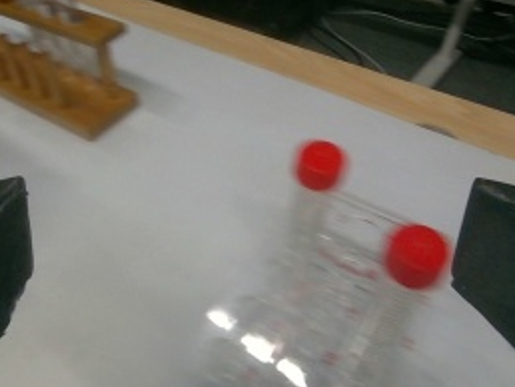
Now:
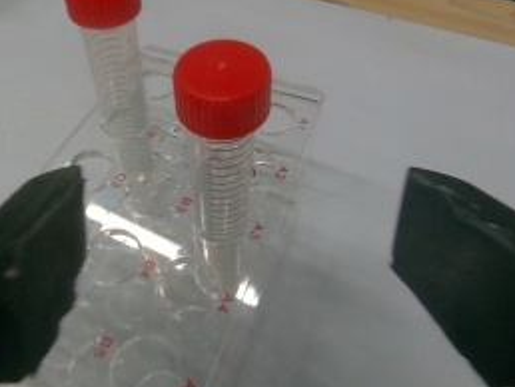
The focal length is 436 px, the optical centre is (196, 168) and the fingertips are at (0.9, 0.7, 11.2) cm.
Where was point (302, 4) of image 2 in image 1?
[410, 132]
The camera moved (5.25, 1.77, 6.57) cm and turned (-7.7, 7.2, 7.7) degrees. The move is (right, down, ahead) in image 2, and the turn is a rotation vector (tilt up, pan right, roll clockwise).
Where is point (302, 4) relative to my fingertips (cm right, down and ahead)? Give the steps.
In image 1: (410, 132)
Lens distortion: small
Corrected for the turn = (410, 132) rotated by (7.7, -7.2, -7.7) degrees = (340, 51)
Shift in y = 51 - 4 = 47 px
Pixels from centre = 51 - 168 = -117 px
Depth = (focal length * move down - pixels from centre * move ahead) / shift = (436 * 1.77 - (-117) * 6.57) / 47 = (771.72 - (-768.69)) / 47 = 1540.41 / 47 = 32.8 cm
Right of the camera = (x - centre x) * depth / focal length = (302 - 196) * 32.8 / 436 = 8.0 cm
Down from the camera = (y - centre y) * depth / focal length = (4 - 168) * 32.8 / 436 = -12.3 cm
Offset = (right, down, depth) - fingertips = (8.0, -12.3, 32.8) - (0.9, 0.7, 11.2) = (7.1, -13.0, 21.6) cm
Between the fingers? no
